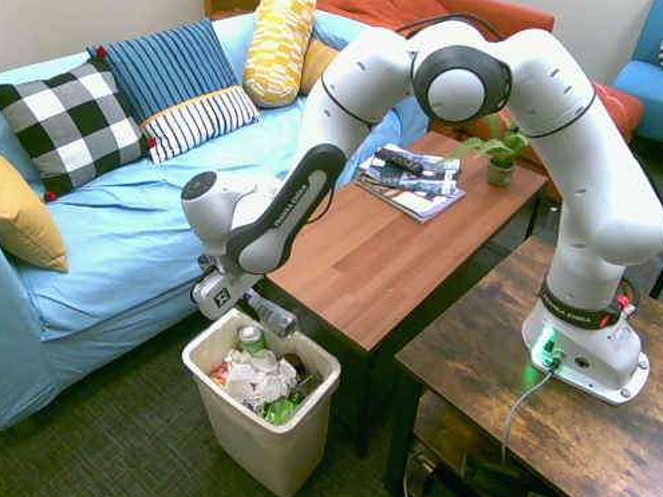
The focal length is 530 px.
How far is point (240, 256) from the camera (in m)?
0.815
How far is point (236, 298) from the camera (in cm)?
99.4
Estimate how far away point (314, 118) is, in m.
0.767
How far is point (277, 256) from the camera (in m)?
0.819
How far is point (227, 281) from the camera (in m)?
0.965
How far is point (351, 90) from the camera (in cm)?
73.8
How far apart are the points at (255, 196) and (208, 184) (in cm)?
7.8
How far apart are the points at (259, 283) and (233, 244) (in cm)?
24.5
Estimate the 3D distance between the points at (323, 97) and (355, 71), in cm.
6.1
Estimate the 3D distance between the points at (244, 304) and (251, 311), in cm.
2.9
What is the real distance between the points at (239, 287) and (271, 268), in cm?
18.9
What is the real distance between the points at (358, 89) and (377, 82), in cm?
2.7
